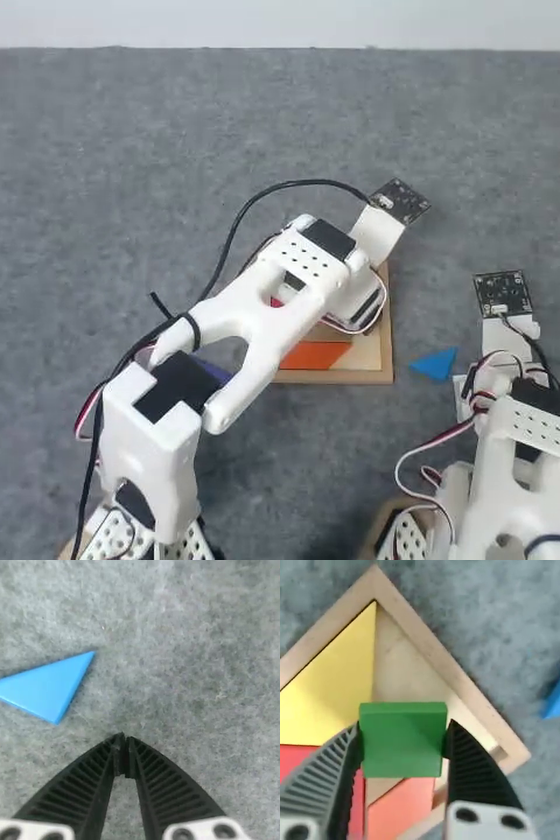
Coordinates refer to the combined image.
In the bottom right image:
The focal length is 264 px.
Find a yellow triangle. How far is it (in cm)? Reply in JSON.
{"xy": [320, 696], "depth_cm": 12.0}
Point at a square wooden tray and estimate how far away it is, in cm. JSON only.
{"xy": [452, 673], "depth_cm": 11.8}
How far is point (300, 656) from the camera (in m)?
0.12
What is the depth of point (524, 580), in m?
0.11
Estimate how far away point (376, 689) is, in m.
0.13
